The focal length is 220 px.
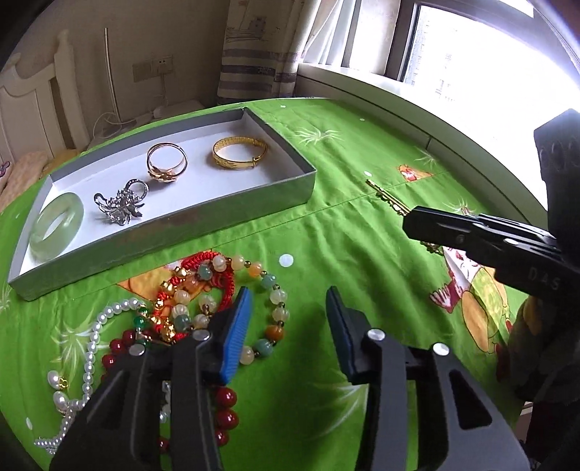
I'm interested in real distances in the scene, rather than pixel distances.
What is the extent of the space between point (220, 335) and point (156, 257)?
0.094 metres

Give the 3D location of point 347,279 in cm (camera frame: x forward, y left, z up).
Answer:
(14.3, -3.8, -2.7)

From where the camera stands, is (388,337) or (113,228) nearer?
(388,337)

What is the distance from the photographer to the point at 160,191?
17.9 centimetres

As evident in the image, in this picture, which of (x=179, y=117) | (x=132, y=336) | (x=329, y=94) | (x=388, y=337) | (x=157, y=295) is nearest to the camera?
(x=388, y=337)

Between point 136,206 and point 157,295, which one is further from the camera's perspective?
point 136,206

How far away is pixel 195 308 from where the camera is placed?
12.0cm

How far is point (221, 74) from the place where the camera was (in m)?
0.594

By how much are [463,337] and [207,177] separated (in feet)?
0.848

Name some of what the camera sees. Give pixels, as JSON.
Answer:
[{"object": "red cord bracelet", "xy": [203, 259]}, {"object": "pearl necklace", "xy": [92, 337]}, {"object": "dark red bead bracelet", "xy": [225, 417]}, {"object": "multicolour bead bracelet", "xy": [277, 315]}, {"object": "jade bangle", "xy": [56, 225]}]

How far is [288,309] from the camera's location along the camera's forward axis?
0.127 meters

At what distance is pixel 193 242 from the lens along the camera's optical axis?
5.88 inches

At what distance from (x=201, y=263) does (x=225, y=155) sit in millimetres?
136

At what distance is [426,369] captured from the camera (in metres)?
0.060

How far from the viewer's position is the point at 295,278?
0.141 metres

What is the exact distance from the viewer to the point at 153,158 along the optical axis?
0.212 meters

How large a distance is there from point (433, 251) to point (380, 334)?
5.19 inches

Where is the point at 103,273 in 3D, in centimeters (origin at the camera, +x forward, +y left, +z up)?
(12.2, 13.8, -2.6)
